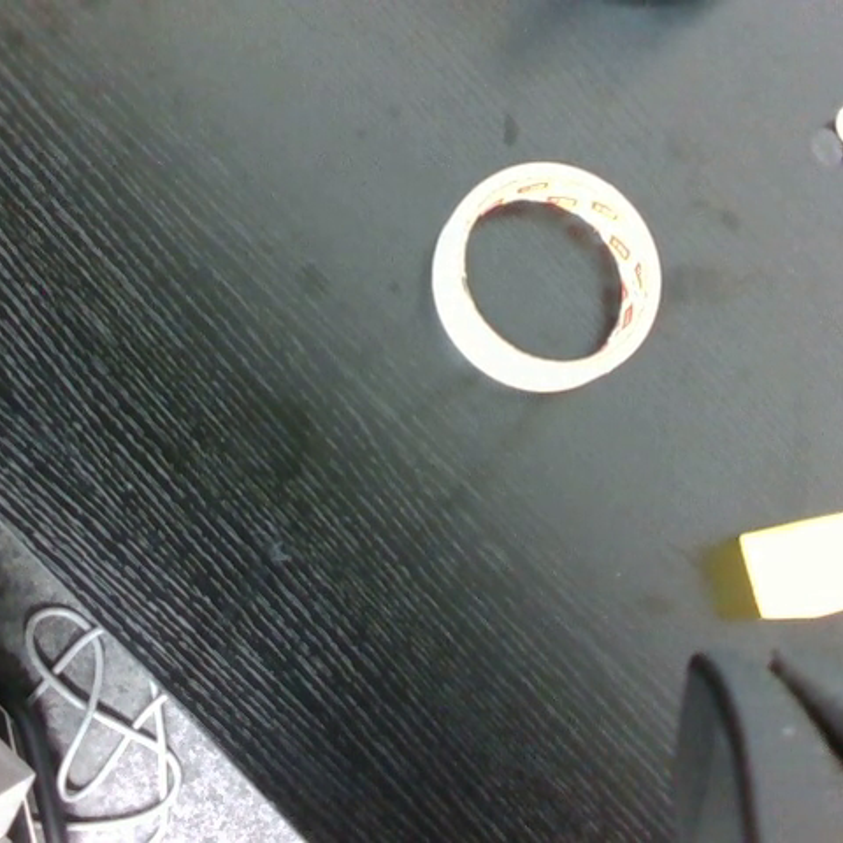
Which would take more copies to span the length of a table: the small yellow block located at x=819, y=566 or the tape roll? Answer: The small yellow block.
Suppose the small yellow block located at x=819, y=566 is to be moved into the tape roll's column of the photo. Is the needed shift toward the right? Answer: No.
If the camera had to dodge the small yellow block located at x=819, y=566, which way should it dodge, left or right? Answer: Left.
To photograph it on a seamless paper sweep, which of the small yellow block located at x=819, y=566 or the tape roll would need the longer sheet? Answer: The tape roll.
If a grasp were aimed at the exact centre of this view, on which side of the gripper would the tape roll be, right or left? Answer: Right.
